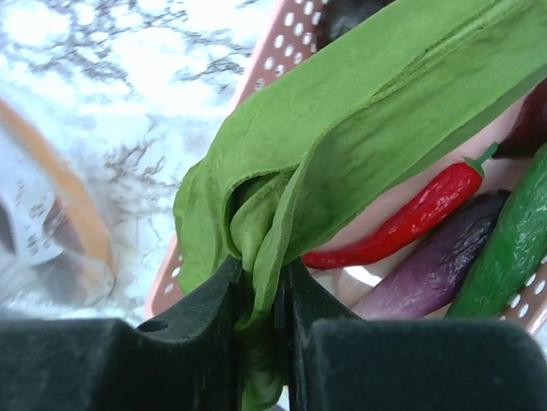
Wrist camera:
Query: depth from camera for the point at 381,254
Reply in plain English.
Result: The point at 381,254 sits about 26 cm away.
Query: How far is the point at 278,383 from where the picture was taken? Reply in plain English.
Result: That's 11 cm.
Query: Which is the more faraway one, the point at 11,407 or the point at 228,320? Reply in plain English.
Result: The point at 228,320, by depth.
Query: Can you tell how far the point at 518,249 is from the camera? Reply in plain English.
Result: Maybe 19 cm.
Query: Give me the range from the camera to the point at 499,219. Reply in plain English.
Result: Its depth is about 21 cm.
